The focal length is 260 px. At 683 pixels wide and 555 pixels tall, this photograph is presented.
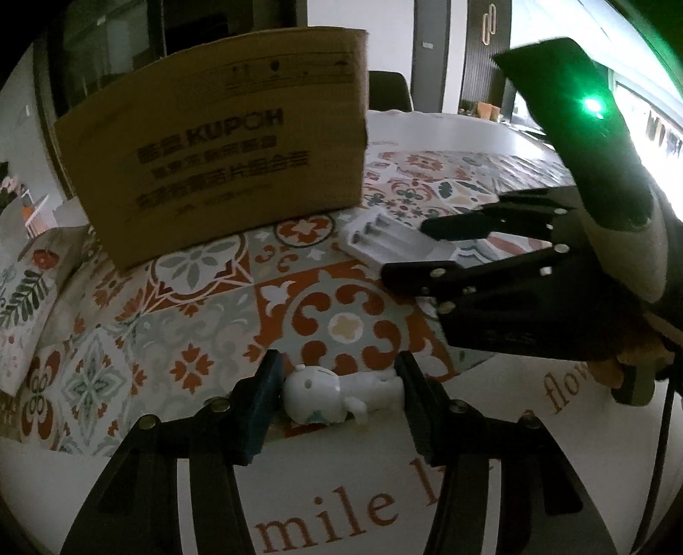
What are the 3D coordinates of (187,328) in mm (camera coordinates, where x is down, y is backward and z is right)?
(23, -144, -94)

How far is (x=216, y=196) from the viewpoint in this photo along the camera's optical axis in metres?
0.168

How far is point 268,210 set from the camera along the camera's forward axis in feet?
0.636

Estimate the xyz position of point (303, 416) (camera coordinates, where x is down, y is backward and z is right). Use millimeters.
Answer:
(50, -96, -14)

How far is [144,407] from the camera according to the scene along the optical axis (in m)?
0.108

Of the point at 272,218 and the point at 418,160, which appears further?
the point at 418,160

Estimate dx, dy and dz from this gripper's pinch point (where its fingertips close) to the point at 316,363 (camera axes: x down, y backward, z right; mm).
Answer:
(2, -1, -11)

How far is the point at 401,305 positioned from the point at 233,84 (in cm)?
17.3

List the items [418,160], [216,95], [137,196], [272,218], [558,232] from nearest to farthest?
[558,232] < [216,95] < [137,196] < [272,218] < [418,160]

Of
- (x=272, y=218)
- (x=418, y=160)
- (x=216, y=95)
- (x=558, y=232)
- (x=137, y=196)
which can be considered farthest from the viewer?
(x=418, y=160)

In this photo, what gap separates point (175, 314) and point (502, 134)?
0.764 meters

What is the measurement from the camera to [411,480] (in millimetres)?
91

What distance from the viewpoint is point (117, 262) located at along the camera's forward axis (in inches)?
6.53

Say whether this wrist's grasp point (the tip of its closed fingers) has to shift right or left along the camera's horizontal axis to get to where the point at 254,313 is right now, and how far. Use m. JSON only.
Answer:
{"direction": "left", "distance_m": 0.050}

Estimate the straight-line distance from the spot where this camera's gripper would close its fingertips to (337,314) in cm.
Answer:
2.9

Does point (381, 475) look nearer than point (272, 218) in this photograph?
Yes

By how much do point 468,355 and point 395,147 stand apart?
320 mm

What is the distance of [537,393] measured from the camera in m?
0.111

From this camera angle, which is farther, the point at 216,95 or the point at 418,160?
the point at 418,160

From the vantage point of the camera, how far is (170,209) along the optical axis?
0.159m

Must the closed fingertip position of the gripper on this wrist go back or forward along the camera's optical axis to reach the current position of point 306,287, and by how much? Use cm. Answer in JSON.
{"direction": "forward", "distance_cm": 3.3}

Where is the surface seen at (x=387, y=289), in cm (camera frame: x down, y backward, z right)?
(0.0, -16.2, 3.1)

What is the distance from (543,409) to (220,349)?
189mm

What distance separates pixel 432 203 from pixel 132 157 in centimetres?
25.3

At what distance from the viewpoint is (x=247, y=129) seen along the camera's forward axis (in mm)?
139

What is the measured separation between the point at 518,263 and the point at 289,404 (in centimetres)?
10.9

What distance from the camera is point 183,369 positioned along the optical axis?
12.5 cm
